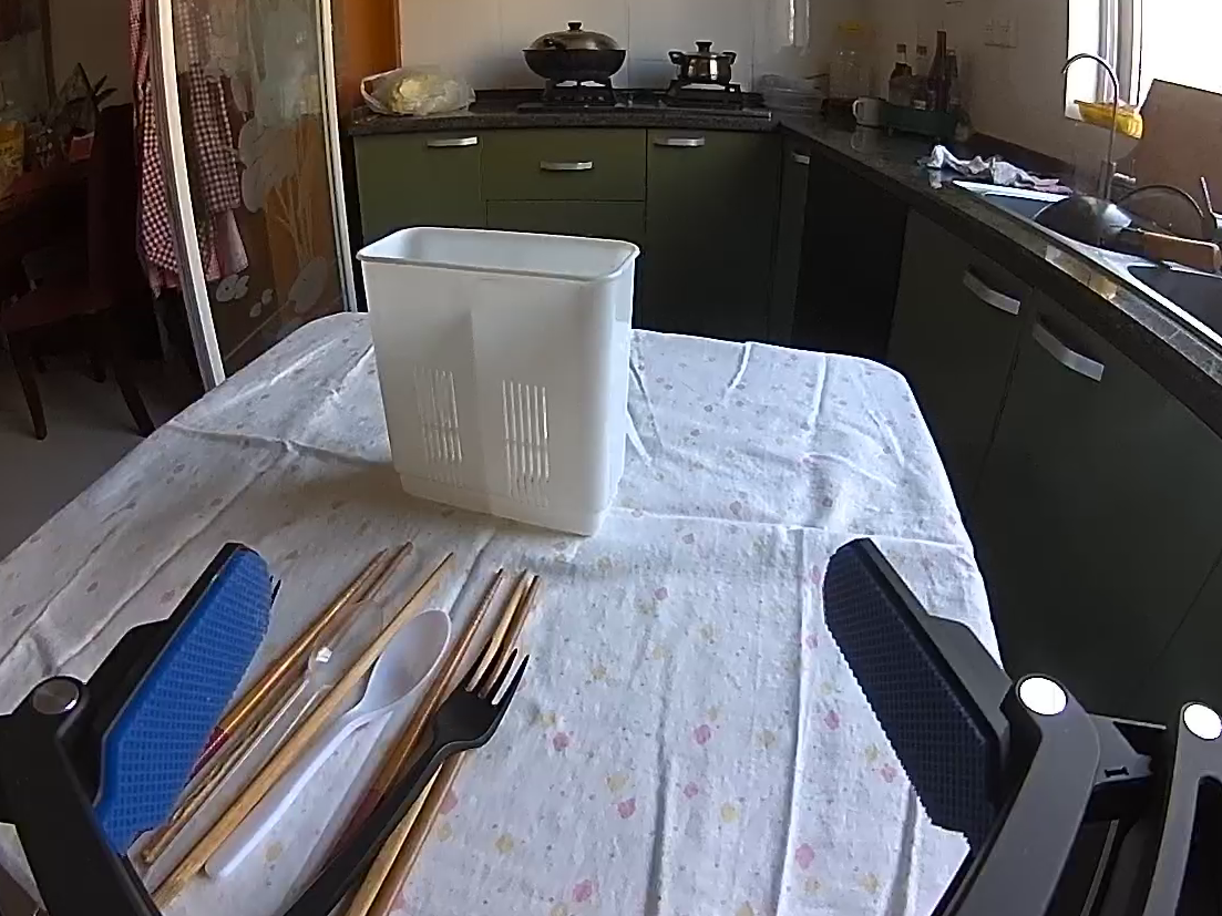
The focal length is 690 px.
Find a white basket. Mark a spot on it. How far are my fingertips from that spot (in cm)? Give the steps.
Where the fingertips would meet: at (544, 554), depth: about 12.9 cm
White basket: at (497, 337), depth: about 34.0 cm
Ahead = object depth - fingertip depth = 34.0 - 12.9 = 21.1 cm
Right of the fingertips: about -2.1 cm
Down from the fingertips: about -5.1 cm
Straight-line distance = sqrt(ahead^2 + right^2 + down^2) = sqrt(21.1^2 + (-2.1)^2 + (-5.1)^2) = 21.8 cm
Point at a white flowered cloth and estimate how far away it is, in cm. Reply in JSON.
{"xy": [688, 856], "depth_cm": 20.4}
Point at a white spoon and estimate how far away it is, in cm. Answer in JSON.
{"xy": [418, 647], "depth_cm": 30.7}
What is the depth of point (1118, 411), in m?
0.478
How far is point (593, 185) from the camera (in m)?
1.926
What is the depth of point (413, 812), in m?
0.222
